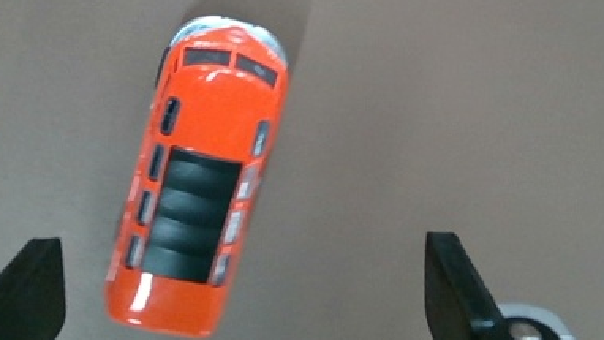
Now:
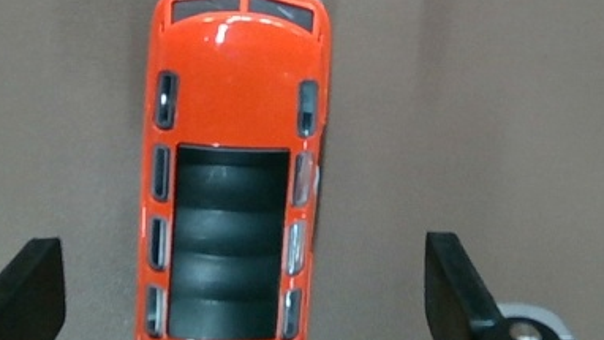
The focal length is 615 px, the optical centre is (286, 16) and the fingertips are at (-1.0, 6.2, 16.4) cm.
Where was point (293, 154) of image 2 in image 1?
[244, 166]
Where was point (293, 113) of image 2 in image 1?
[250, 139]
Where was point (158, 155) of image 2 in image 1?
[156, 150]
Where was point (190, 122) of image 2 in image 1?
[182, 134]
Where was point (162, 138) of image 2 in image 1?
[161, 139]
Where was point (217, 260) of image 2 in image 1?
[180, 225]
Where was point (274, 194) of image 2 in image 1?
[226, 190]
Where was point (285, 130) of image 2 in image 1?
[243, 150]
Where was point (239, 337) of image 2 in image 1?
[184, 278]
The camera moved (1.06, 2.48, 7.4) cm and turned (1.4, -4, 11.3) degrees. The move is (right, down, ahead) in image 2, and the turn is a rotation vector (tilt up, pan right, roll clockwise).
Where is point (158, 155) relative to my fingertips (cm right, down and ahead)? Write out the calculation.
In image 1: (156, 150)
Lens distortion: small
Without the rotation = (156, 150) rotated by (-1.4, 4, -11.3) degrees = (229, 183)
Shift in x = 229 - 158 = 71 px
Pixels from centre = 229 - 286 = -57 px
Depth = (focal length × move right - pixels from centre × move ahead) / shift = (615 × 1.06 - (-57) × 7.4) / 71 = (651.9 - (-421.8)) / 71 = 1073.7 / 71 = 15.1 cm
Right of the camera = (x - centre x) × depth / focal length = (158 - 286) × 15.1 / 615 = -3.1 cm
Down from the camera = (y - centre y) × depth / focal length = (155 - 16) × 15.1 / 615 = 3.4 cm
From the fingertips = (right, down, depth) - fingertips = (-3.1, 3.4, 15.1) - (-1.0, 6.2, 16.4) = (-2.1, -2.8, -1.3) cm
Between the fingers? no
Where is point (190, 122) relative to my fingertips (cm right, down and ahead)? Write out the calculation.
In image 1: (182, 134)
Lens distortion: small
Without the rotation = (182, 134) rotated by (-1.4, 4, -11.3) degrees = (251, 162)
Shift in x = 251 - 190 = 61 px
Pixels from centre = 251 - 286 = -35 px
Depth = (focal length × move right - pixels from centre × move ahead) / shift = (615 × 1.06 - (-35) × 7.4) / 61 = (651.9 - (-259)) / 61 = 910.9 / 61 = 14.9 cm
Right of the camera = (x - centre x) × depth / focal length = (190 - 286) × 14.9 / 615 = -2.3 cm
Down from the camera = (y - centre y) × depth / focal length = (122 - 16) × 14.9 / 615 = 2.6 cm
From the fingertips = (right, down, depth) - fingertips = (-2.3, 2.6, 14.9) - (-1.0, 6.2, 16.4) = (-1.3, -3.6, -1.5) cm
Between the fingers? no
